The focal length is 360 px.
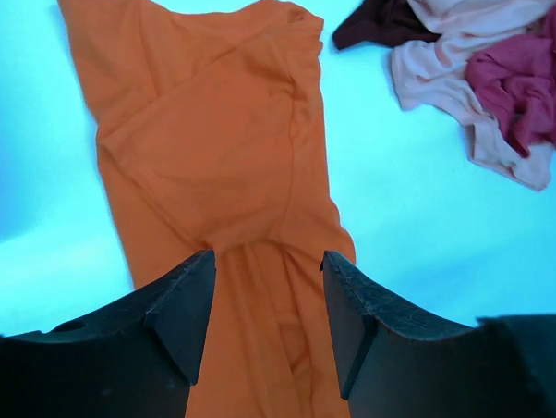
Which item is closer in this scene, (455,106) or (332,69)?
(332,69)

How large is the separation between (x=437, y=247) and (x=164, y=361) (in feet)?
1.398

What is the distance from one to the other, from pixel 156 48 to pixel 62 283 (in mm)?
222

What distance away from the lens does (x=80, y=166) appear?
1.023 ft

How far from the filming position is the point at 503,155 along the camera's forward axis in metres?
0.459

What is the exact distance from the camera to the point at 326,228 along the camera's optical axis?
366 mm

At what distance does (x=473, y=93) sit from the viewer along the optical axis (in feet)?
1.472

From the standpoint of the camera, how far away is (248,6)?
0.375 m

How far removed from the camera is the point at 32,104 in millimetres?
303

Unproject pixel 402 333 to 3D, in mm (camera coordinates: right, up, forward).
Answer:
(22, -22, 62)

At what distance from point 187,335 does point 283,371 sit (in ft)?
0.910

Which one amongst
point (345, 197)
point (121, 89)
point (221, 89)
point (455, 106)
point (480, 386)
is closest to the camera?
point (480, 386)

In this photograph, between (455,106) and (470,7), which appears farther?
(455,106)

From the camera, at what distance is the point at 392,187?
428 mm

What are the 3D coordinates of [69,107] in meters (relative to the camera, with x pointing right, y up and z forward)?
(-0.179, 0.087, 0.312)

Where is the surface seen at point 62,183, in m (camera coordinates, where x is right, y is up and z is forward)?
(-0.182, 0.021, 0.306)

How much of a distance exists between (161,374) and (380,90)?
1.377 feet

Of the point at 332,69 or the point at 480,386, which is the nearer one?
the point at 480,386

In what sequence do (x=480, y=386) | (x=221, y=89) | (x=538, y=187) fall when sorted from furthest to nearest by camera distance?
(x=538, y=187) → (x=221, y=89) → (x=480, y=386)

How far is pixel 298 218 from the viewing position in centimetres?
35.9

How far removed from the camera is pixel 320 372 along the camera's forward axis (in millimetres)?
362

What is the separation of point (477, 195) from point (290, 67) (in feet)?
1.007

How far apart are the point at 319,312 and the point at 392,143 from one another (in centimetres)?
21.7
